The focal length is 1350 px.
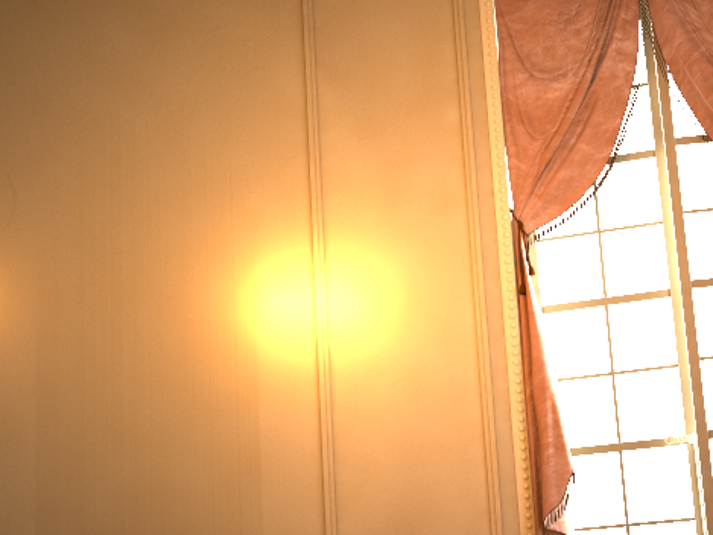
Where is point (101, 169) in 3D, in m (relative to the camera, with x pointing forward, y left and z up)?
(5.58, 1.02, 0.39)

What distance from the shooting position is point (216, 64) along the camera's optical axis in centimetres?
582

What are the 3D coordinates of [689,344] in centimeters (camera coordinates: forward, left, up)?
(536, -135, -31)

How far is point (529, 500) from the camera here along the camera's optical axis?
17.5 feet

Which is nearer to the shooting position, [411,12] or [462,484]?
[462,484]

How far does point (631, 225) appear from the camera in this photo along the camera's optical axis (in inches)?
224

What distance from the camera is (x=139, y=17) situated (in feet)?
19.0

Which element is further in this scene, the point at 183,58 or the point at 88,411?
the point at 183,58

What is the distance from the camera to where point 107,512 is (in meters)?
5.25

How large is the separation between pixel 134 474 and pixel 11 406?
0.52 m

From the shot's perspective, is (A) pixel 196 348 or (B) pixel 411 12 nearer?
(A) pixel 196 348

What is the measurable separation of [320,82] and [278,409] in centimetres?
142

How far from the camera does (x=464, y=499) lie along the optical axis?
5.38m

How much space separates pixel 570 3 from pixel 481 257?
1184 millimetres

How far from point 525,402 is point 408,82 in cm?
148

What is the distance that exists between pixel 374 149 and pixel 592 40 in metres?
1.04

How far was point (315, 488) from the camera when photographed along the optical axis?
5407mm

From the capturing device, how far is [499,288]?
5.57 metres

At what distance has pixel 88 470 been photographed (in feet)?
17.3

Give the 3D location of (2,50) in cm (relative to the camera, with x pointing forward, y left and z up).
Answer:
(556, 140, 86)

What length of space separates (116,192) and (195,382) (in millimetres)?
835
